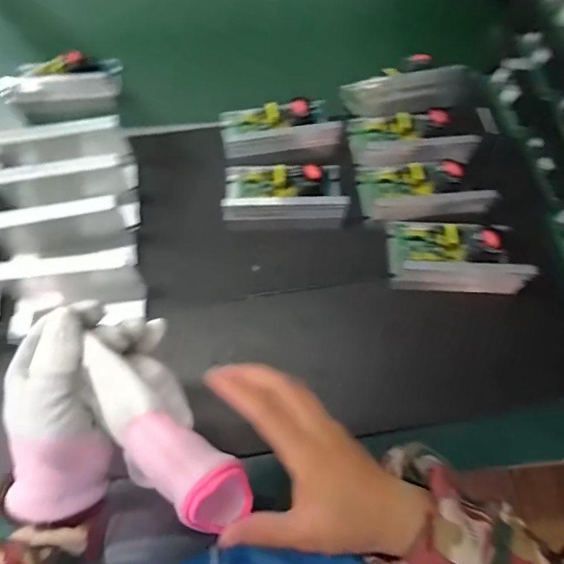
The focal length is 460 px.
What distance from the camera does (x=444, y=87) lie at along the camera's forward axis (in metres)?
0.585

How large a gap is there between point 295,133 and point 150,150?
185 millimetres

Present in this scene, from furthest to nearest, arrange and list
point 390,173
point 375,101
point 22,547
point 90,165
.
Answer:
1. point 375,101
2. point 390,173
3. point 90,165
4. point 22,547

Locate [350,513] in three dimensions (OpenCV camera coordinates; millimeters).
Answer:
(42, 141, 277)

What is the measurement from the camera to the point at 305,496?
10.79 inches

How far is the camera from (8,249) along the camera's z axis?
1.619ft

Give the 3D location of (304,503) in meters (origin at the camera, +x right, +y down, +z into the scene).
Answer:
(0.013, 0.133, 0.273)

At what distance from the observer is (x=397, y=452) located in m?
0.352

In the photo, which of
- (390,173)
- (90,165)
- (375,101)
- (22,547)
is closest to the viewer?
(22,547)

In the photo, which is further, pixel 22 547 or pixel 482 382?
pixel 482 382

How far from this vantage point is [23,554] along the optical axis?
279 mm

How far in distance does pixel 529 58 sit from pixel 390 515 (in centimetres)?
54.2

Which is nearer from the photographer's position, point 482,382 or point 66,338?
point 66,338

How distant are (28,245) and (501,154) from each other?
585mm

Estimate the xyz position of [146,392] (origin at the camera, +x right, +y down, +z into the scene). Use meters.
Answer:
(-0.084, 0.068, 0.281)

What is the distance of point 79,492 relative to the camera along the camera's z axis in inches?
11.59

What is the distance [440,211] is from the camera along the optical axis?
0.513 m

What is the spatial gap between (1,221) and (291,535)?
1.229 ft

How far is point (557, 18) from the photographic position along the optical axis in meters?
0.498

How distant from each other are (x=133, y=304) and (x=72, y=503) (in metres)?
0.209

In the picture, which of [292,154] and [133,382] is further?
[292,154]

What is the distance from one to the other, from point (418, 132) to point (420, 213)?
4.10 inches

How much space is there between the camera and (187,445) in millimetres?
263
